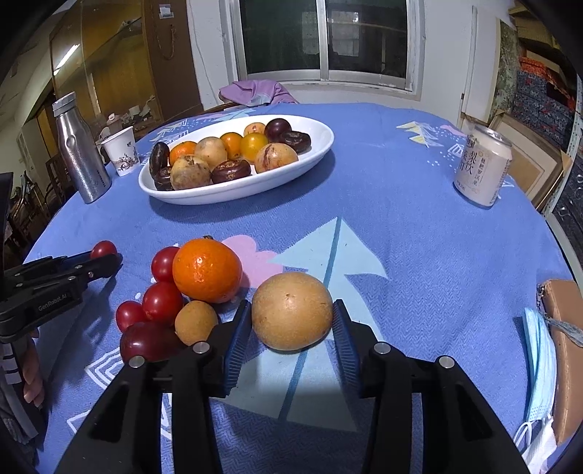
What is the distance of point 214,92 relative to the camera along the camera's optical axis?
3.730 feet

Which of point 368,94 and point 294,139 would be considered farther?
point 368,94

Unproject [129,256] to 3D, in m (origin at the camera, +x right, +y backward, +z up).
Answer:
(-0.162, -0.180, -0.007)

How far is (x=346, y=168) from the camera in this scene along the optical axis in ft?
0.830

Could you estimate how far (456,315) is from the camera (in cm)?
12.1

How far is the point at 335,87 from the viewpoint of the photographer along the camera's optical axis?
3.470 ft

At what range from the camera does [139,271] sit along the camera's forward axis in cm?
16.7

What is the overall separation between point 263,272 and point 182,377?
0.349 feet

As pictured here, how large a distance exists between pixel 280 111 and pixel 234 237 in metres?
0.394

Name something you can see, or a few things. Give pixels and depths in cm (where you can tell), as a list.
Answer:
- tan round fruit [291, 311]: 10.3 cm
- white oval dish [321, 145]

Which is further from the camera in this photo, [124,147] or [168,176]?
[124,147]

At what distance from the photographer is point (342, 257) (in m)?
0.164

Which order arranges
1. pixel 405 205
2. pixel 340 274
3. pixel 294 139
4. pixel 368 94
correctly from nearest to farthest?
pixel 340 274 → pixel 405 205 → pixel 294 139 → pixel 368 94

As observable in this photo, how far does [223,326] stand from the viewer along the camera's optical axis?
91 millimetres

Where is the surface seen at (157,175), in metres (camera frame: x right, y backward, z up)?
(-0.158, -0.219, 0.086)

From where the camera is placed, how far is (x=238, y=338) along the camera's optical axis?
0.087 m

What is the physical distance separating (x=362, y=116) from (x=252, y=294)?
44.3 cm

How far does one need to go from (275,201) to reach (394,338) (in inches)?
6.31
